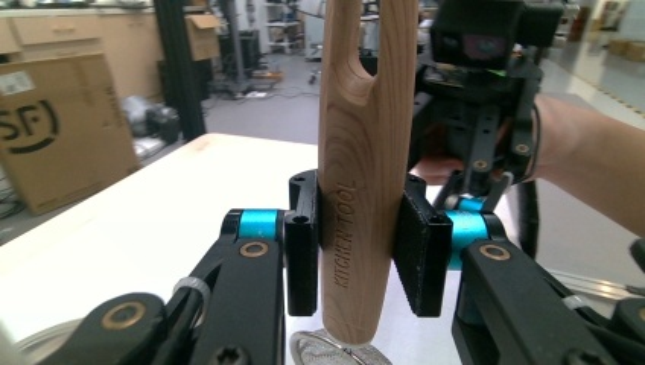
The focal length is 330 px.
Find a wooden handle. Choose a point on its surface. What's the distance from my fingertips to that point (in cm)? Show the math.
Where the fingertips would meet: pixel (350, 204), depth ≈ 11.4 cm
Wooden handle: pixel (365, 102), depth ≈ 7.8 cm
Ahead = object depth - fingertip depth = 7.8 - 11.4 = -3.6 cm
Right of the fingertips ≈ 0.1 cm
Down from the fingertips ≈ -2.6 cm
Total distance = √(ahead² + right² + down²) = √((-3.6)² + 0.1² + (-2.6)²) = 4.4 cm
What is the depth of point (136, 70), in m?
2.850
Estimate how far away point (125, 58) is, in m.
2.744
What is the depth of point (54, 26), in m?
2.230
